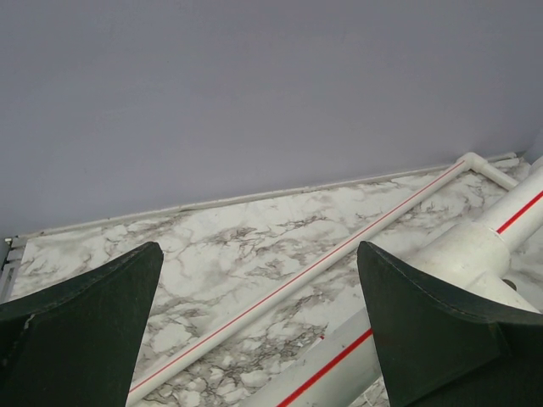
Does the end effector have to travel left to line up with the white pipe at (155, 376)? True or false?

true

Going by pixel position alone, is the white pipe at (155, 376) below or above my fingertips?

below

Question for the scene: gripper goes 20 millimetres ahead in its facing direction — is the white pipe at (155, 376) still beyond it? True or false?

true

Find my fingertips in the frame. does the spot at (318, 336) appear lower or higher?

lower

